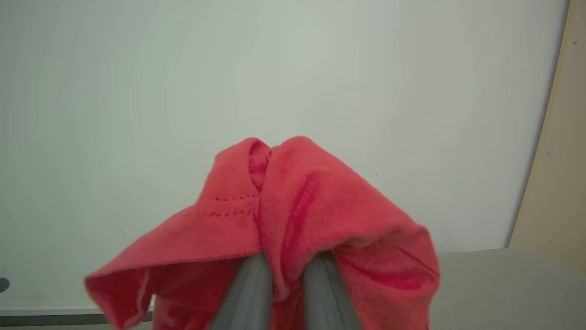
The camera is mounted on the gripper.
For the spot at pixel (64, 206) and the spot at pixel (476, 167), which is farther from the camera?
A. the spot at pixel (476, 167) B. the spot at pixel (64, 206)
A

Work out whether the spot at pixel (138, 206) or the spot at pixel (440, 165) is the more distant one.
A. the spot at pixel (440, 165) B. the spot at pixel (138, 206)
A

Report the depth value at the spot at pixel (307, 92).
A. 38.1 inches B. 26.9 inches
B

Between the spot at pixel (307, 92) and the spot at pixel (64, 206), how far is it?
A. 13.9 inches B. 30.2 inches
B

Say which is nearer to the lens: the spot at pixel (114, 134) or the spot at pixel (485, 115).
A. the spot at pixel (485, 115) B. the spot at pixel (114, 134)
B

